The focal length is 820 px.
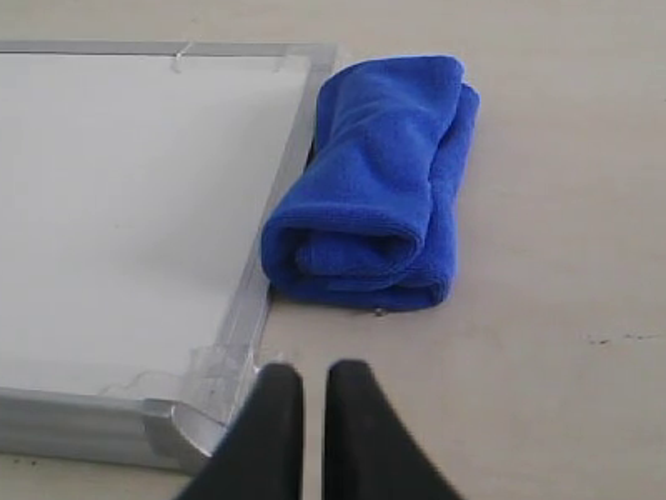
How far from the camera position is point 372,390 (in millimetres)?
105

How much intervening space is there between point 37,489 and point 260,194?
7.02 inches

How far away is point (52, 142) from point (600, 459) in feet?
1.12

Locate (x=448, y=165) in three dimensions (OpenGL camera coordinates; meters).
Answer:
(0.054, 0.039, -0.382)

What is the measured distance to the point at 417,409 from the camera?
31.9 centimetres

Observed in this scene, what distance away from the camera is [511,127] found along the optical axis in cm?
45.0

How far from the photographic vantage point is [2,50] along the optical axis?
569 mm

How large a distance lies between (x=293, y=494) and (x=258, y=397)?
0.063ft

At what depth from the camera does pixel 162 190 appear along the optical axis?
43.3 cm

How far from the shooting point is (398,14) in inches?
22.09

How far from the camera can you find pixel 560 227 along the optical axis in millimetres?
387

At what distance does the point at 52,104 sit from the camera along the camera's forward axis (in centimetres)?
50.9

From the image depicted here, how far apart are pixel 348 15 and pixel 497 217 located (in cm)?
23.6

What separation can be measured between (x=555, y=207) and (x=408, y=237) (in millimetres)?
103

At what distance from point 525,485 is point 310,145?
225 millimetres

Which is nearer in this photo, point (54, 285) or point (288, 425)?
point (288, 425)

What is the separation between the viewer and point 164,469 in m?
0.31

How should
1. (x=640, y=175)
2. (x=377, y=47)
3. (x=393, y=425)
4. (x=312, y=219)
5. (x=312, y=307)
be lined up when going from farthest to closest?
1. (x=377, y=47)
2. (x=640, y=175)
3. (x=312, y=307)
4. (x=312, y=219)
5. (x=393, y=425)

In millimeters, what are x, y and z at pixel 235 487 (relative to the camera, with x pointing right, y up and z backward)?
(-10, -23, -83)

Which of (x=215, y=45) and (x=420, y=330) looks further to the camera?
(x=215, y=45)

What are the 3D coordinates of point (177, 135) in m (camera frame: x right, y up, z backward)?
(-0.090, 0.066, -0.470)

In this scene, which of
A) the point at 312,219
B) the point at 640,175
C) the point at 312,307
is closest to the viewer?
the point at 312,219

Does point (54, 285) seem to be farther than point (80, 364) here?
Yes
